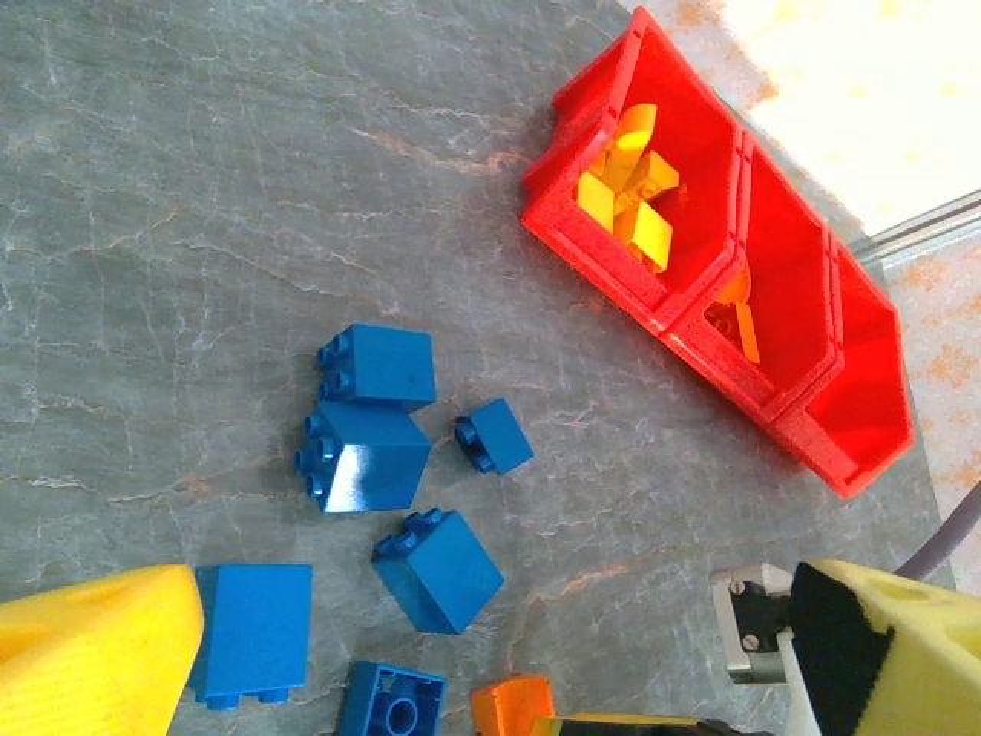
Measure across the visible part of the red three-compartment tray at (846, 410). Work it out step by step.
Real size ≈ 38.0 cm
Edges: (561, 90), (885, 467)
Size in the image = √((885 − 561)² + (467 − 90)²) = 497 px
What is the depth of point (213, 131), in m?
0.270
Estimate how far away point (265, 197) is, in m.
0.277
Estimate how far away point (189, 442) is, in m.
0.227
